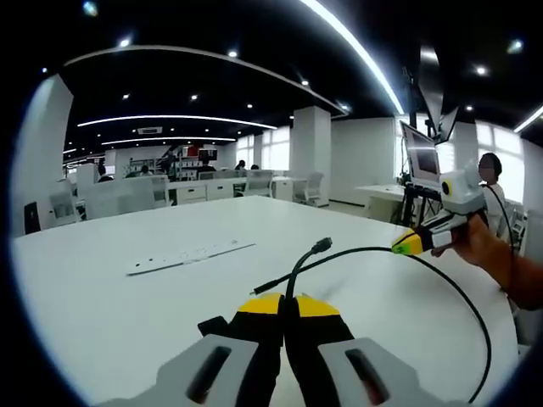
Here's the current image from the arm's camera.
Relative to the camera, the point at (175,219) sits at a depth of 554 mm.
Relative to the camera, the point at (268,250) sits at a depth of 376 mm.
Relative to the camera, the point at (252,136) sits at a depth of 5769 mm.
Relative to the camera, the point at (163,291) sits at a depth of 203 mm.
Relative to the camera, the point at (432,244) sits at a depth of 192 mm.
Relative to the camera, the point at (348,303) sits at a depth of 210 mm.
